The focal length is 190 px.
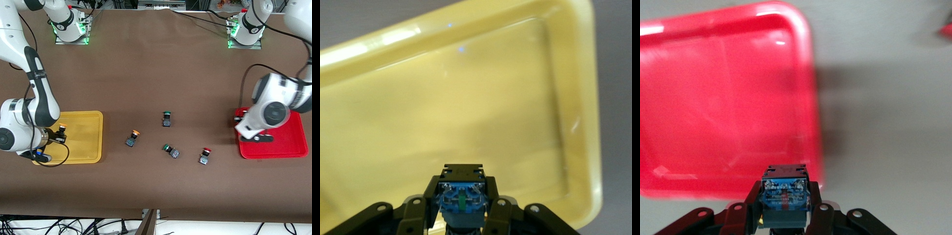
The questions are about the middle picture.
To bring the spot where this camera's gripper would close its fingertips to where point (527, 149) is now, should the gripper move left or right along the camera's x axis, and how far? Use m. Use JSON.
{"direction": "right", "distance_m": 0.068}

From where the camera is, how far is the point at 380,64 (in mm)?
169

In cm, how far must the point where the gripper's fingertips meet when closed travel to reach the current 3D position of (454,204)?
3.2

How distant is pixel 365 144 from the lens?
0.20m

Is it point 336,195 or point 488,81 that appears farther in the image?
point 336,195

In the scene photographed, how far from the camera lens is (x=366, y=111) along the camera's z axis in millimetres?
189

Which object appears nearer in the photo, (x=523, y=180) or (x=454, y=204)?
(x=454, y=204)

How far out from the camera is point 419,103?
7.46 inches

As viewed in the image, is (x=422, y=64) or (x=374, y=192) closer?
(x=422, y=64)

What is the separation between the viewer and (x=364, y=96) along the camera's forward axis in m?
0.18

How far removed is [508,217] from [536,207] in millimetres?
19

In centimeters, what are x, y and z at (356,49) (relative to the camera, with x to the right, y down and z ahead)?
(-9.5, -5.3, 14.6)

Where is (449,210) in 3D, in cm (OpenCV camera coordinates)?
(-2.0, 6.5, 13.2)

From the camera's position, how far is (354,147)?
0.20 metres

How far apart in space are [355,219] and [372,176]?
132mm

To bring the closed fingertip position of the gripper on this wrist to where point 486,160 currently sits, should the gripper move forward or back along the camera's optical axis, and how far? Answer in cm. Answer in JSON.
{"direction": "forward", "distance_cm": 5.5}

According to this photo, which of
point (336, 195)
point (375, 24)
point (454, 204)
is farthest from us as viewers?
point (336, 195)

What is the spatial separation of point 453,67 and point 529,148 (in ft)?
0.40

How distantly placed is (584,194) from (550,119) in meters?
0.10

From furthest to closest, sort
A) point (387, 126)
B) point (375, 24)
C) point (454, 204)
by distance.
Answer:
1. point (387, 126)
2. point (375, 24)
3. point (454, 204)

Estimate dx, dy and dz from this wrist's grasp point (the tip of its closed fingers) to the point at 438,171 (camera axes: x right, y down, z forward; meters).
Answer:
(-0.034, 0.003, 0.057)

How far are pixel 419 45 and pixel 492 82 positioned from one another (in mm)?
74

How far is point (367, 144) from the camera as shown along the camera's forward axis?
0.20m

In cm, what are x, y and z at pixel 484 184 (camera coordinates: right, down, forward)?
(0.5, 4.7, 13.3)

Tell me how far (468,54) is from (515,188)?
170 millimetres

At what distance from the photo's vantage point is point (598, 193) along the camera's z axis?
0.689 feet

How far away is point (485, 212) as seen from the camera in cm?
13.2
